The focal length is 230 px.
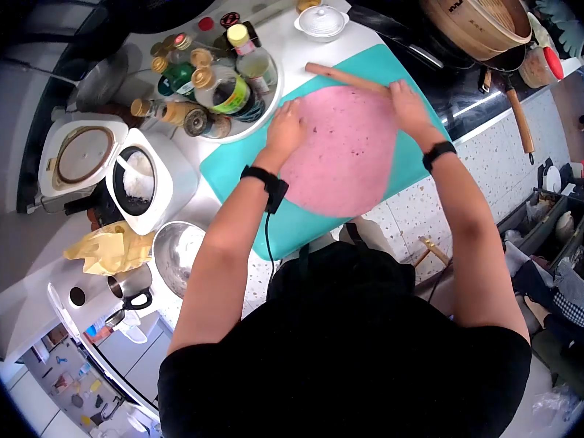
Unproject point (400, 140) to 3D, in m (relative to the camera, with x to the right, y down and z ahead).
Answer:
(0.261, -0.191, 0.473)

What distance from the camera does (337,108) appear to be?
48.2cm

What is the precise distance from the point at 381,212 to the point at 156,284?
1283mm

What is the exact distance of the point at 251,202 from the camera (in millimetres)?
343

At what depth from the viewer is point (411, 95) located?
0.363m

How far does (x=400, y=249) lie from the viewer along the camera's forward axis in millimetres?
1374

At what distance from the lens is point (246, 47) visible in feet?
0.938

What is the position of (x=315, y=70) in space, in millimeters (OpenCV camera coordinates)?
(52, -354, 449)

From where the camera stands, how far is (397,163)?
1.634 feet

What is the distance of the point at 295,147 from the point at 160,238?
457 millimetres

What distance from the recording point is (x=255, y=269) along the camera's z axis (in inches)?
60.68

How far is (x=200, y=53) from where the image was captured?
228 mm

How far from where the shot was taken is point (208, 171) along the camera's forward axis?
1.870ft

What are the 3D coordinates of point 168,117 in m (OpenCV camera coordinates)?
(-0.261, -0.210, 0.383)

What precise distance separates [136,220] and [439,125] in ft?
2.649
